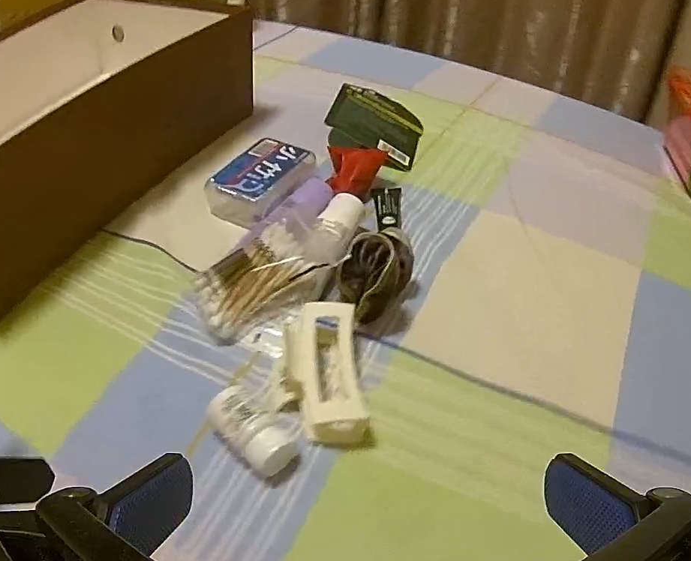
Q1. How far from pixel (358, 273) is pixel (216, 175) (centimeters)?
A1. 15.8

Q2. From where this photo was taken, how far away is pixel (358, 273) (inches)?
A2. 13.8

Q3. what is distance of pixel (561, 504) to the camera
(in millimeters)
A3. 120

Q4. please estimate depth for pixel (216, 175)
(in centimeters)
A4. 43.2

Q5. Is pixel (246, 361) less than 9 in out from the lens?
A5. no

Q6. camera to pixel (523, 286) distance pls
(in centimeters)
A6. 40.0

